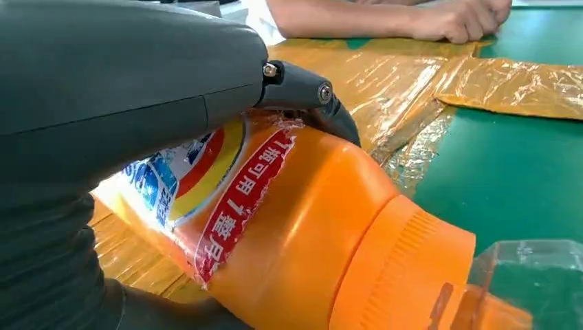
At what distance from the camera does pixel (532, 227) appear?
15.0cm.

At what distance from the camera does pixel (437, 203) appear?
17.1cm.

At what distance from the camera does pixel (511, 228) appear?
15.0cm.

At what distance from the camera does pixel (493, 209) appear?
16.2cm.

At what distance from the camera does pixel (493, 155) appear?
19.9cm.

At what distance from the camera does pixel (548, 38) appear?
37.3cm.

